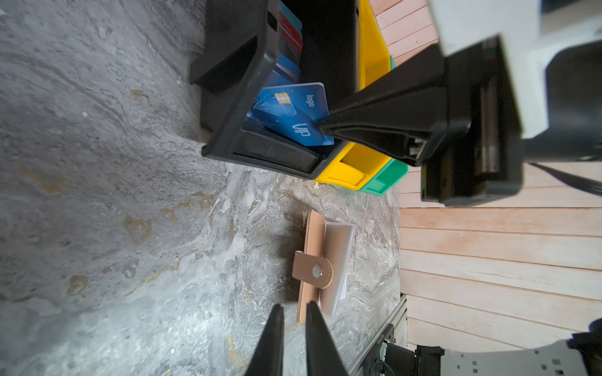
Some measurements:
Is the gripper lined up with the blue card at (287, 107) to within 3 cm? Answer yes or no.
No
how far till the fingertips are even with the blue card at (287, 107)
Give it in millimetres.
Roughly 77 mm.
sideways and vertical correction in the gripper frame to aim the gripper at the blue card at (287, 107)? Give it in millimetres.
5 mm left and 73 mm up.
